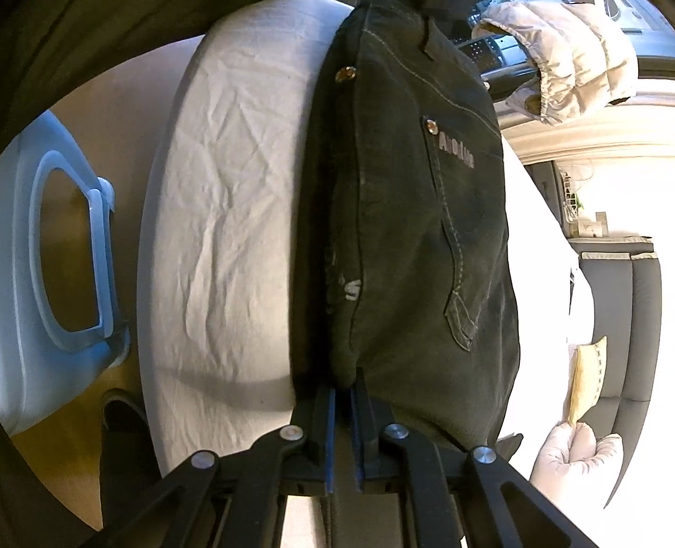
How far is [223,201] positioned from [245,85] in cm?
7.2

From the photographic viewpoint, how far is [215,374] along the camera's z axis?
0.113 metres

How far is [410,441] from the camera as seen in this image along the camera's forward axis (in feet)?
0.230

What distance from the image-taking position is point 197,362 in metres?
0.110

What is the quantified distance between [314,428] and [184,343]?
0.068 m

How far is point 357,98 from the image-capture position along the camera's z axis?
144 millimetres

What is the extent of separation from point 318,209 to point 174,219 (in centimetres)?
7.0

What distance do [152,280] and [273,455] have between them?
88 mm

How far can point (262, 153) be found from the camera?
5.34 inches

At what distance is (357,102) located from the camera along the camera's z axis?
144 mm

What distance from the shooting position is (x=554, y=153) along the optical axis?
1.317 meters

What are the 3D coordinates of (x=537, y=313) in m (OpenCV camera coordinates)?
(0.453, 0.079, 0.536)

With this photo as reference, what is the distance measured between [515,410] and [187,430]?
1.889 feet

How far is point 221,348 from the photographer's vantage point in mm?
116

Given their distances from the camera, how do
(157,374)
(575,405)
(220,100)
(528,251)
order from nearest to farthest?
1. (157,374)
2. (220,100)
3. (528,251)
4. (575,405)

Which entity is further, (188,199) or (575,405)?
(575,405)

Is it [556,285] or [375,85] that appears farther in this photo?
[556,285]

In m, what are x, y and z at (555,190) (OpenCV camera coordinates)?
(1.370, -0.568, 1.402)

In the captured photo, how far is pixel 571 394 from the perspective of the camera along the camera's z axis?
1.052 metres

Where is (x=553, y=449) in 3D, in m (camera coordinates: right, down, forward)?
(0.853, 0.655, 0.731)

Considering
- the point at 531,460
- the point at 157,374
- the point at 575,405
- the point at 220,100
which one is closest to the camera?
the point at 157,374
